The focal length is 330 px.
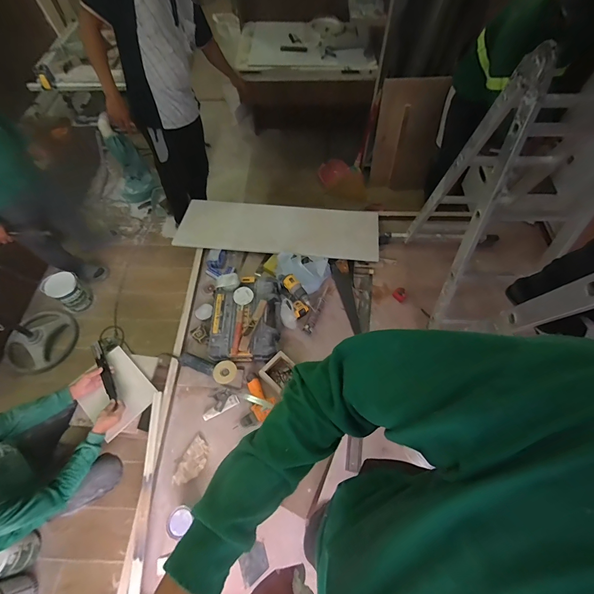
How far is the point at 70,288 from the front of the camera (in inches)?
77.97

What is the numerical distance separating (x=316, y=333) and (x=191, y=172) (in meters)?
1.326

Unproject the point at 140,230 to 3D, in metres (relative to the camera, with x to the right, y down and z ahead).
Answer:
(-1.161, -0.492, 2.430)

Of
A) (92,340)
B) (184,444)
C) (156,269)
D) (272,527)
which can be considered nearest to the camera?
(272,527)

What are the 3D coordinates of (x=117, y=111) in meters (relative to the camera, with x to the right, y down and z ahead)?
(-0.810, -0.835, 1.481)

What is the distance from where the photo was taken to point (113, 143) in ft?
7.159

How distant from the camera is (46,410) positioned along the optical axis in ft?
4.658

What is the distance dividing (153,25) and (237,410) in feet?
5.521

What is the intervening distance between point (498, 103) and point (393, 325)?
1.010 m

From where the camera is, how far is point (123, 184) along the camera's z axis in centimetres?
247.2

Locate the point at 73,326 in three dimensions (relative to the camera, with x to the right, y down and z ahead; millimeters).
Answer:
(-1386, 188, 2040)

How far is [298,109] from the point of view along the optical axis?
219.9 cm

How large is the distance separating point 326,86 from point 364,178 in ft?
2.321

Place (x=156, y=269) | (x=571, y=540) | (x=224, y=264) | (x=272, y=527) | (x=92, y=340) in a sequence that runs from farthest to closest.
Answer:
(x=156, y=269) > (x=92, y=340) > (x=224, y=264) > (x=272, y=527) > (x=571, y=540)

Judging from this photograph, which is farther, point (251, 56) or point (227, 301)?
point (251, 56)

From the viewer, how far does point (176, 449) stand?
4.496ft

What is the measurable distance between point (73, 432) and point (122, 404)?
1.739 ft

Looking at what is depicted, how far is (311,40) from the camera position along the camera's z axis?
6.821ft

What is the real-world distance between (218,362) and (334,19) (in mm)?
2277

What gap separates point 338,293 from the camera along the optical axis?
168.5 centimetres

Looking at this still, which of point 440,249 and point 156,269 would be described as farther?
point 156,269

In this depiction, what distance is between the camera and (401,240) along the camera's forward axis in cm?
178.5
